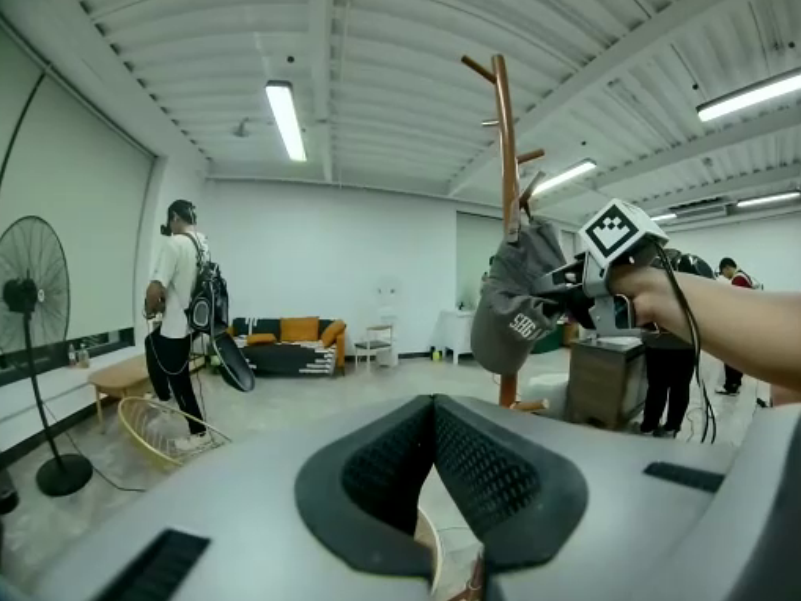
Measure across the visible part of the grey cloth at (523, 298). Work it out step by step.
Real size ≈ 13.1 cm
Endpoints: (482, 287), (561, 308)
Size in the image = √((561 - 482)² + (308 - 287)²) = 82 px
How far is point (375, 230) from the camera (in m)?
4.03
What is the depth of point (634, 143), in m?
2.37
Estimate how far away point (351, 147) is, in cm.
299.7
